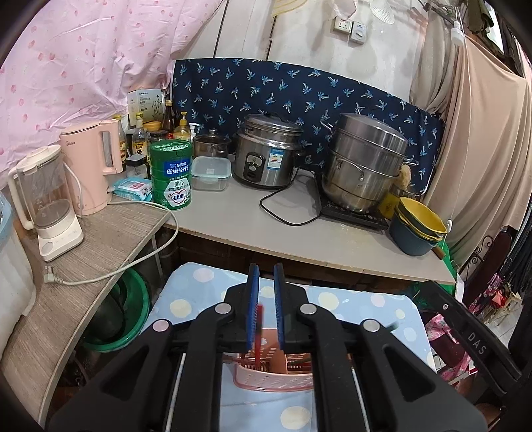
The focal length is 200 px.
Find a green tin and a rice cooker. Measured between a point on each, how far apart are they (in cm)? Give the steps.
Green tin: pixel (171, 173), depth ≈ 49.9 cm
Rice cooker: pixel (266, 153), depth ≈ 69.0 cm
Gap across the image ≈ 27.4 cm
Depth gap = 69.0 - 49.9 = 19.1 cm
Straight-line distance = √(gap across the image² + depth gap²) = √(27.4² + 19.1²) = 33.4 cm
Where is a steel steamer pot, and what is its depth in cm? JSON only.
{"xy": [362, 163], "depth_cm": 58.2}
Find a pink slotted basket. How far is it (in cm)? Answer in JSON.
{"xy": [273, 379], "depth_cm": 19.8}
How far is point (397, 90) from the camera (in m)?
0.790
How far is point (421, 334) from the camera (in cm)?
36.0
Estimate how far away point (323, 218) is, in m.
0.699
